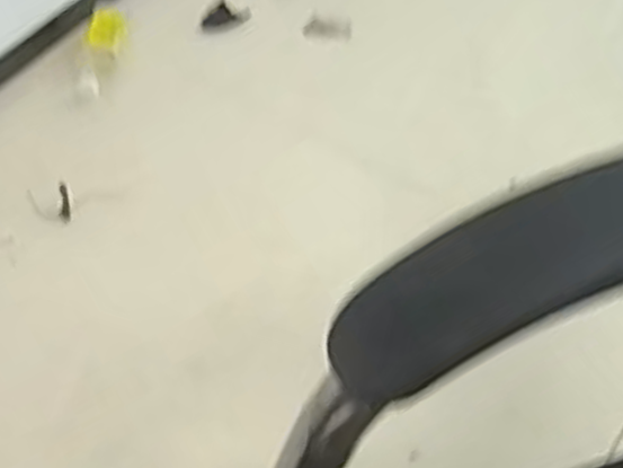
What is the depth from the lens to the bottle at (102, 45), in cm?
129.6
